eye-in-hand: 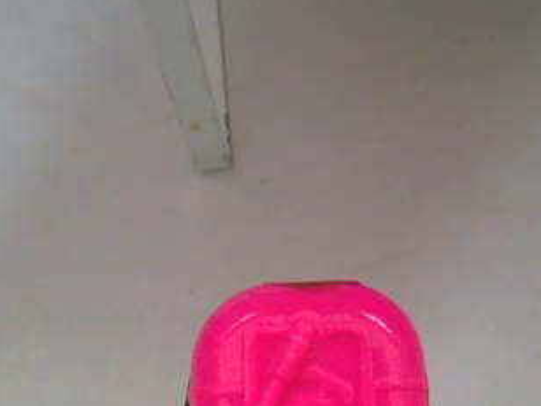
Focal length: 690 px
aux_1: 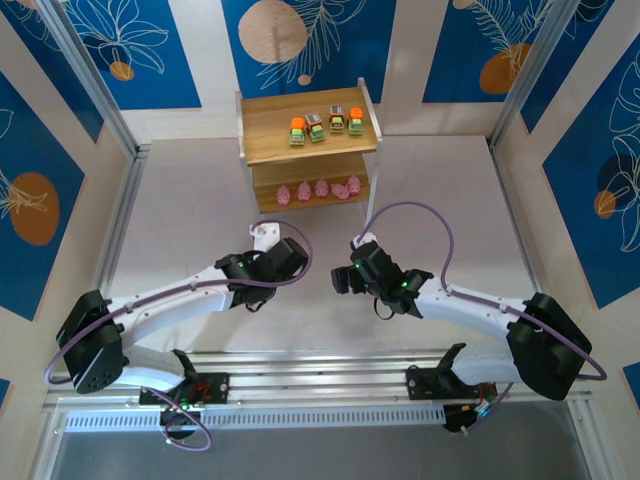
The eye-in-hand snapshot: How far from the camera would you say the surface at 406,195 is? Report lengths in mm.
About 241 millimetres

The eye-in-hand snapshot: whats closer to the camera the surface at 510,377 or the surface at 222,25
The surface at 510,377

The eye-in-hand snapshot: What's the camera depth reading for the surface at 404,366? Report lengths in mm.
About 71 millimetres

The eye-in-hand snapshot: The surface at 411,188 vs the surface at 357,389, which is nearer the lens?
The surface at 357,389

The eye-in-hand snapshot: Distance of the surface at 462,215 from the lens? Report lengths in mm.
About 237 millimetres

